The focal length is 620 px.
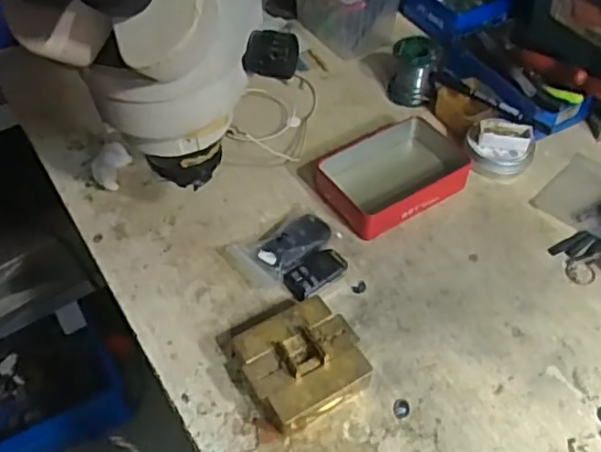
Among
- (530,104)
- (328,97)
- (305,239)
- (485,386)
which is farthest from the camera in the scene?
(328,97)

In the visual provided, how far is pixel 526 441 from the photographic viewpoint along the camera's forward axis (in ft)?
1.460

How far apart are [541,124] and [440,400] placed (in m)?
0.303

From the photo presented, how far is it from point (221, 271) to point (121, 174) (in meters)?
0.172

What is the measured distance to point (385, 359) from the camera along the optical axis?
0.492 metres

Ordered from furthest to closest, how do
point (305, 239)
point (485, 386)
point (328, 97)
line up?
point (328, 97)
point (305, 239)
point (485, 386)

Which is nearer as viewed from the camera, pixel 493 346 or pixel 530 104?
pixel 493 346

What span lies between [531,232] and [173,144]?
0.338 metres

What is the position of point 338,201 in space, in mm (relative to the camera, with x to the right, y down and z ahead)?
(36, -23, 578)

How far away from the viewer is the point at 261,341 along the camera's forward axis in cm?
47.1

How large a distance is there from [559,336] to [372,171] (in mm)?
236

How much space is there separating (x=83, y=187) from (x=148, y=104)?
0.834 ft

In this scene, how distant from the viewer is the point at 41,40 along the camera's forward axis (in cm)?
34.5

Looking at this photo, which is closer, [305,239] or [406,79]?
[305,239]

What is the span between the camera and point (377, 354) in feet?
1.619

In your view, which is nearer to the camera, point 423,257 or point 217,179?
point 423,257

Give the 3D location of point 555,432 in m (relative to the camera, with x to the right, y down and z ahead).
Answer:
(0.187, 0.151, 0.451)

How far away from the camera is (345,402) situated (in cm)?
46.5

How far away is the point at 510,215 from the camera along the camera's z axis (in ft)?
1.909

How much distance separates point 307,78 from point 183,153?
1.034ft

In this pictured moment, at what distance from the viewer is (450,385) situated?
478mm

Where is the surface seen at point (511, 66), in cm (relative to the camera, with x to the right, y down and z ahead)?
(21.5, -16.3, 62.9)

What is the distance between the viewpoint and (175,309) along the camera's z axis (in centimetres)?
52.9
